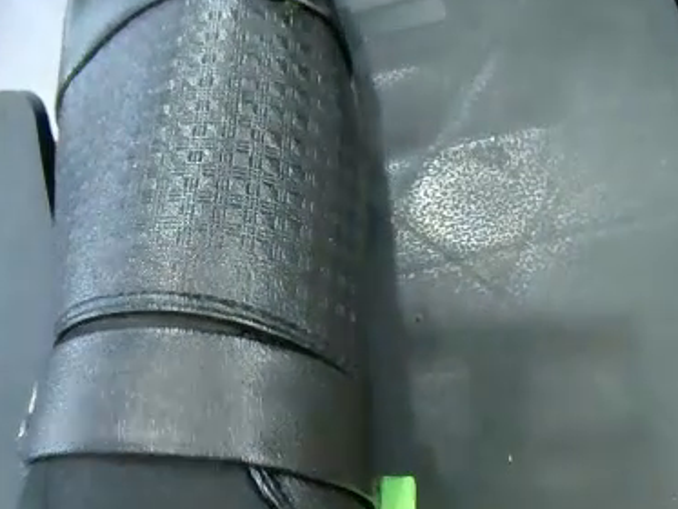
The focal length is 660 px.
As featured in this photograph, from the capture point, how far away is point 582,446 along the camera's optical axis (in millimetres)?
188

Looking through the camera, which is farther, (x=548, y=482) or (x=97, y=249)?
(x=548, y=482)

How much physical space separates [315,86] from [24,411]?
17.6 centimetres

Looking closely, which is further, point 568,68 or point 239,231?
point 568,68

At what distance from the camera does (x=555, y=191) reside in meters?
0.19

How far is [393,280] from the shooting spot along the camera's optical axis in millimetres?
202

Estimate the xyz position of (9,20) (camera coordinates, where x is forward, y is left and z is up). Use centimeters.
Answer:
(175.6, 99.3, 73.4)

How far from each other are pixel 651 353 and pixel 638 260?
0.03m

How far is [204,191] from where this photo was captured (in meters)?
0.11

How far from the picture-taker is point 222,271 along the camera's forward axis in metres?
0.11

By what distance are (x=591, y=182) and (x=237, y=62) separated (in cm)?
11.7

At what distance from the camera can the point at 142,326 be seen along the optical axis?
102mm

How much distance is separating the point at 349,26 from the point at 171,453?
15.7 cm

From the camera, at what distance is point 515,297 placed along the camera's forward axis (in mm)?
194

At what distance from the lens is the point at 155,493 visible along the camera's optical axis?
3.53 inches

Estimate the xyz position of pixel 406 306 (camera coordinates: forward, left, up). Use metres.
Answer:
(0.201, -0.021, -0.016)

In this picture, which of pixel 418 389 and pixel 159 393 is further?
pixel 418 389
